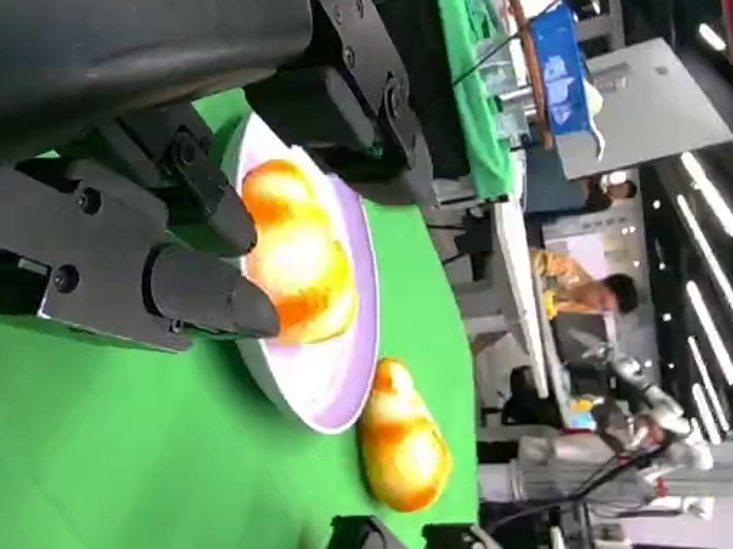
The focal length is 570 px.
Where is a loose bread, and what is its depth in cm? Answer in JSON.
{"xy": [405, 452], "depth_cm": 37.9}
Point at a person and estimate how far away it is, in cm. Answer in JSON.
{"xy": [574, 287], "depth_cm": 290.5}
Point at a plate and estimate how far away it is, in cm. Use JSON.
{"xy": [337, 399], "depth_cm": 34.7}
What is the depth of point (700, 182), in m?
5.383
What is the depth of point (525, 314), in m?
1.299
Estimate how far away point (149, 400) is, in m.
0.213
